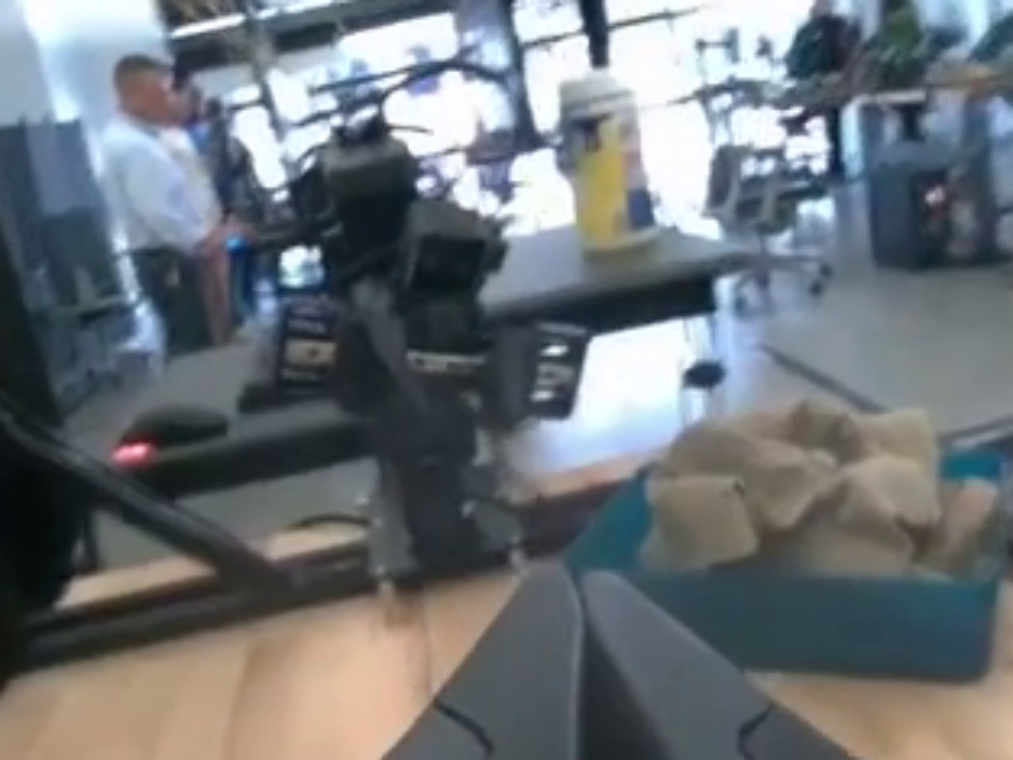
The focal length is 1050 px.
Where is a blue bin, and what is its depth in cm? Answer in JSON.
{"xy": [891, 629], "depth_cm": 57.5}
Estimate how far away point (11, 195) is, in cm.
436.7
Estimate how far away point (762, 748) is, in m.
0.069
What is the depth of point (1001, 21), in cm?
462.3
